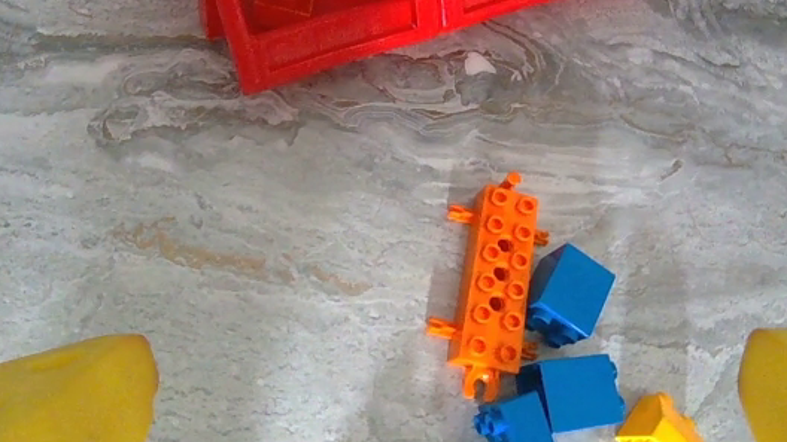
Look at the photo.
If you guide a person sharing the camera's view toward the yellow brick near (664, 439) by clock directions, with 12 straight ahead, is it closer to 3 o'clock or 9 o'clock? 3 o'clock
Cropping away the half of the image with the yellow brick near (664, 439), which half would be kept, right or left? left
